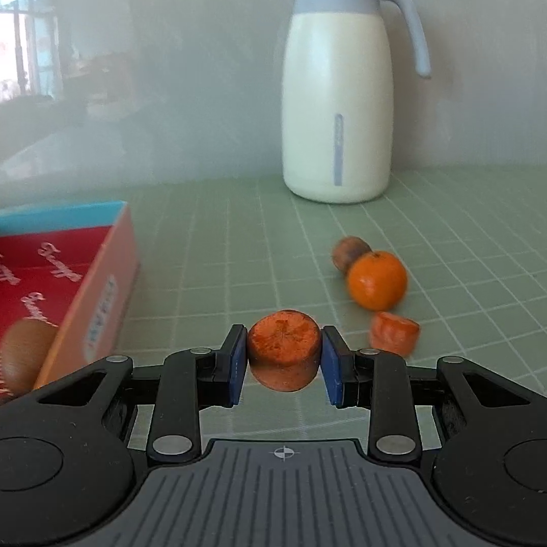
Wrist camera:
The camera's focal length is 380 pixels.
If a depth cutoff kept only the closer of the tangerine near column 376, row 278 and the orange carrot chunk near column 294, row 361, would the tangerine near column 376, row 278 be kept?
No.
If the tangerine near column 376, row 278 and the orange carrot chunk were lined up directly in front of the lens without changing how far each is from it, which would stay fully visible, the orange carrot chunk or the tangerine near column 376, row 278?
The orange carrot chunk.
